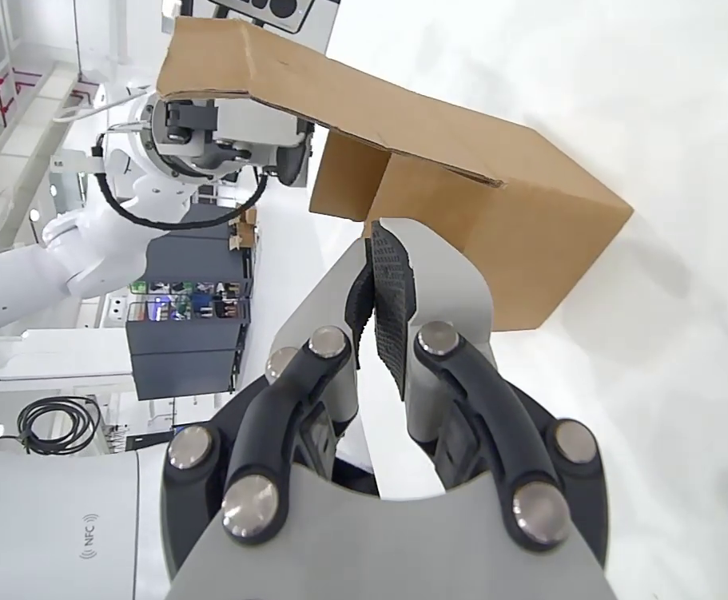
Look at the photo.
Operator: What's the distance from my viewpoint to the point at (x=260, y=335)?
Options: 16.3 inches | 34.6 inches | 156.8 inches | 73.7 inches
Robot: 156.8 inches
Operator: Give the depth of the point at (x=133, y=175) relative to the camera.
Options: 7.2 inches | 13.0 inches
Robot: 13.0 inches
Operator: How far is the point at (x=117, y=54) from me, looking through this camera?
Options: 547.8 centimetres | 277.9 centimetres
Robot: 547.8 centimetres
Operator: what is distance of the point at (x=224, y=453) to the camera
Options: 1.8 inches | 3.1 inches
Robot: 3.1 inches
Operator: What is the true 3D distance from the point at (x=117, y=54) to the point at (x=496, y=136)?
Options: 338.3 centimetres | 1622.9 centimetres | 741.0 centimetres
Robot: 741.0 centimetres
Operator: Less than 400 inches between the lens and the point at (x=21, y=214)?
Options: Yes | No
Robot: Yes
